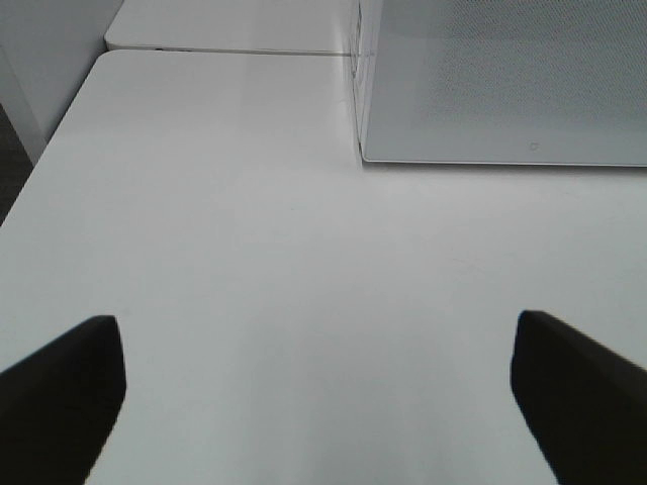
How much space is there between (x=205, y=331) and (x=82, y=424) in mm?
299

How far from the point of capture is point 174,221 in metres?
0.469

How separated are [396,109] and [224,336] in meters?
0.247

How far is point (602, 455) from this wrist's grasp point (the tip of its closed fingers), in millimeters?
60

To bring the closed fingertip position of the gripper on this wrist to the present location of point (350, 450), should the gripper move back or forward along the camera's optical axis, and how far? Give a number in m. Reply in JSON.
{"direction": "forward", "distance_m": 0.213}

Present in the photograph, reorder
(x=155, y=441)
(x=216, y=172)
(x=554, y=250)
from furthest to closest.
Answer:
(x=216, y=172)
(x=554, y=250)
(x=155, y=441)

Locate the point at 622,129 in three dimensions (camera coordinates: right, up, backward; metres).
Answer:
(0.283, 0.085, -0.474)

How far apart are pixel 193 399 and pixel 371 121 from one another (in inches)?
11.19

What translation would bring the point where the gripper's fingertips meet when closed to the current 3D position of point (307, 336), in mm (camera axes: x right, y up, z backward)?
(-11, -59, -269)

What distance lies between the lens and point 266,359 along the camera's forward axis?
377mm

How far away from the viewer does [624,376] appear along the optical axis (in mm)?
88

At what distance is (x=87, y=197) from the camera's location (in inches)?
19.27

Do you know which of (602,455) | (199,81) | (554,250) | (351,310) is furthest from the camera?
(199,81)

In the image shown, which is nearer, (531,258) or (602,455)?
(602,455)

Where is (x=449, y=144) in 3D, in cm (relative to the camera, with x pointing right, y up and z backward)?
(12.5, 7.4, -49.1)

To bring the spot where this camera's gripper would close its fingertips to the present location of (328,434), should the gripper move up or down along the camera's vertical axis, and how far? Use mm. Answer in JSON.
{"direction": "down", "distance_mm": 114}

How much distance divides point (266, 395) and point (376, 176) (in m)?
0.249

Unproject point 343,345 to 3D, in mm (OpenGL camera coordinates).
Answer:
(17, -96, -385)

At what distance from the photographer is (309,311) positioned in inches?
15.95

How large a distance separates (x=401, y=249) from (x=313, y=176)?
4.90 inches

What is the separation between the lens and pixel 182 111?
22.99 inches

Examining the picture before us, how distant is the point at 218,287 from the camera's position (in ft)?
1.379

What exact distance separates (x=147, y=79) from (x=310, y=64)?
0.207 m

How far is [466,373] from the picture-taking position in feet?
1.218

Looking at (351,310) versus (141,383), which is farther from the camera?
(351,310)

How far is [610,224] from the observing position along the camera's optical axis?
46.9 centimetres

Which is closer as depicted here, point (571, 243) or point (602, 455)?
point (602, 455)
